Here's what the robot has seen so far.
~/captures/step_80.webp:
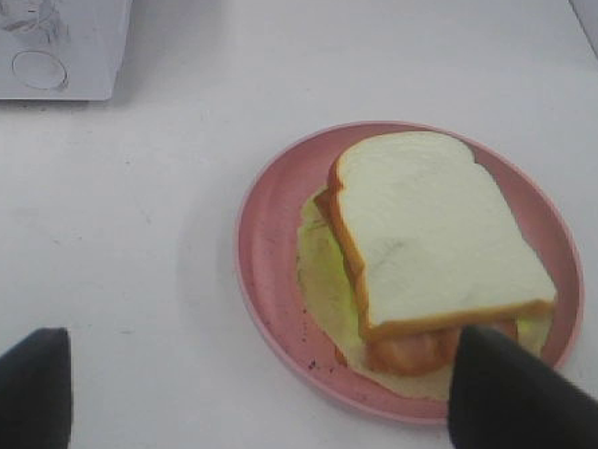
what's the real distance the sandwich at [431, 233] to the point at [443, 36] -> 25 centimetres
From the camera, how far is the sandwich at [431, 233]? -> 39 centimetres
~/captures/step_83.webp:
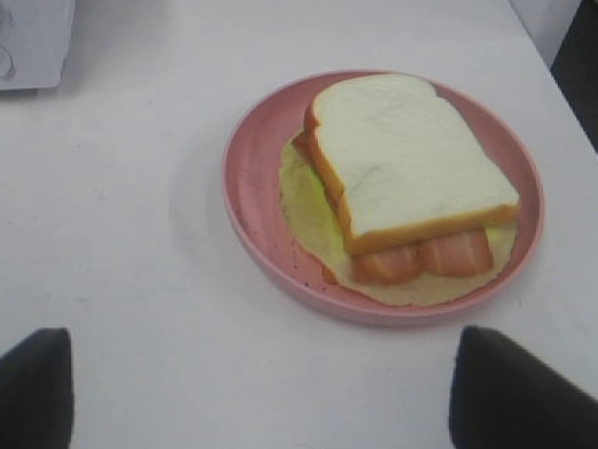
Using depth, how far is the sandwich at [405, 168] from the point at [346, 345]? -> 11 centimetres
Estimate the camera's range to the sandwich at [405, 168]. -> 42 centimetres
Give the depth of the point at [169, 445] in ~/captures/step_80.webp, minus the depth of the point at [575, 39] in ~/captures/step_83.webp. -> -127 centimetres
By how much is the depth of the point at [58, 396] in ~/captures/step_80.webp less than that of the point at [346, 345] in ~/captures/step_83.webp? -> 29 centimetres
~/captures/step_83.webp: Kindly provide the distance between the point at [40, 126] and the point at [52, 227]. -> 10 centimetres
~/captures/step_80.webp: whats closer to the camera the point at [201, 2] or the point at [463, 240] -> The point at [463, 240]
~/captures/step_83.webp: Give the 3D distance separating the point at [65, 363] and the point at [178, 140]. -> 39 centimetres
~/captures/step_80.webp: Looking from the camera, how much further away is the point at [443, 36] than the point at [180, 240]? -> 14 centimetres
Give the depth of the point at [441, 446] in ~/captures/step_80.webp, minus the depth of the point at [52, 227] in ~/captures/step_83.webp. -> -6 centimetres
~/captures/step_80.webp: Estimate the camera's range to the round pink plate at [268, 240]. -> 43 centimetres
